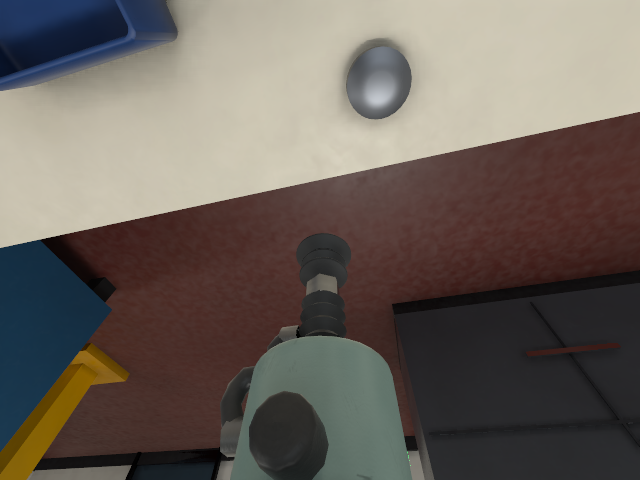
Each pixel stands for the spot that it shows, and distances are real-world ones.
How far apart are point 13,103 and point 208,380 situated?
7.890ft

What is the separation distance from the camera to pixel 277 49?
0.978ft

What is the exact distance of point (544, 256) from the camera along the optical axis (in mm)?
1416

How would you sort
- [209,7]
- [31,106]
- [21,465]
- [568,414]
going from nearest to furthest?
[209,7] < [31,106] < [568,414] < [21,465]

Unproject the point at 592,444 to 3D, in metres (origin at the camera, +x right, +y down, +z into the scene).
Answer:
(0.969, 0.727, 0.977)

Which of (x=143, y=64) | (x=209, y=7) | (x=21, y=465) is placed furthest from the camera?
(x=21, y=465)

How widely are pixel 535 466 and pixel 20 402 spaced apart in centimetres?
194.8

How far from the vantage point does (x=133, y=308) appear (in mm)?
1735

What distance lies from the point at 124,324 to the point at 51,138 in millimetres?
1891

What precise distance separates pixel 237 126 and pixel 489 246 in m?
1.425

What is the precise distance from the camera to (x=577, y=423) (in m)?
1.021

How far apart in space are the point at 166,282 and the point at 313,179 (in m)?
1.525

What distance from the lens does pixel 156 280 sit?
5.187 feet

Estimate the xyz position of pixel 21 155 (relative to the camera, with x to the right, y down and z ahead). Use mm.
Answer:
(-408, -115, 375)

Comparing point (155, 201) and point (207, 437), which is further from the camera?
point (207, 437)

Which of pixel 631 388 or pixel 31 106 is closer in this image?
pixel 31 106

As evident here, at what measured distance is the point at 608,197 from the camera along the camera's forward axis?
3.974 ft

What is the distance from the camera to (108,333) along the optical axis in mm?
1902

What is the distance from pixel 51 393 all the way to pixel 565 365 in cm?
301.6

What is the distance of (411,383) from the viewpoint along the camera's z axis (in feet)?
4.189

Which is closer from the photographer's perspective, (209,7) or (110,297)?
(209,7)

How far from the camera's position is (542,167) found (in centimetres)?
113.7

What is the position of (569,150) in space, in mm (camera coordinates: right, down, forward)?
(993, -356, 1093)
